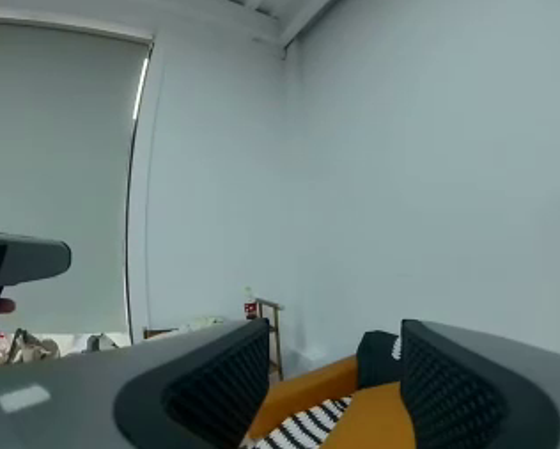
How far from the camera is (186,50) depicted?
5.407 feet

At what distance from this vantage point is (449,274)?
92.5 cm

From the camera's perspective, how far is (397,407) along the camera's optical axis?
808 millimetres

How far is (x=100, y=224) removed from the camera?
1.54 meters

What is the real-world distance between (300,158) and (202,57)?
1.02 meters

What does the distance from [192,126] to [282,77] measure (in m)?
0.88

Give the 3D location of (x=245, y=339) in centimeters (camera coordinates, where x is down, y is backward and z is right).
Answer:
(3.9, -9.0, -1.2)

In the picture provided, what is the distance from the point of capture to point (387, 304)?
3.967 feet

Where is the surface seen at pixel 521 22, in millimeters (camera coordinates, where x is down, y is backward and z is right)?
(-731, -558, 853)

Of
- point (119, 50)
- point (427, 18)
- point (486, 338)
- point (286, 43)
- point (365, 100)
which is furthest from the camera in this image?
point (286, 43)

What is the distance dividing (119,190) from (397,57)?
1780 mm

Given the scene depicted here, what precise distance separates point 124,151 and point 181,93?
1.710 ft

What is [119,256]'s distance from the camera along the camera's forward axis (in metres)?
1.59

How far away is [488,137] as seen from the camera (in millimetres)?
756

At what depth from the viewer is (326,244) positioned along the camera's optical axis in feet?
5.29

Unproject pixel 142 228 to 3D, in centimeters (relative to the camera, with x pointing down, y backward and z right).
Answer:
(3.0, -148.9, -77.6)

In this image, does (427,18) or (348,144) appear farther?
(348,144)

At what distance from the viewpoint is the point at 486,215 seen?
0.79 metres

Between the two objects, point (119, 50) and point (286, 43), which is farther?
point (286, 43)

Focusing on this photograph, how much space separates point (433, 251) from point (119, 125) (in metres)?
1.94

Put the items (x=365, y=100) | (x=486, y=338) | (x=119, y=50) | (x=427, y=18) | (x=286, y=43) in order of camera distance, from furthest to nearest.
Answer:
(x=286, y=43), (x=119, y=50), (x=365, y=100), (x=427, y=18), (x=486, y=338)

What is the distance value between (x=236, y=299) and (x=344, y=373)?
2.642 feet
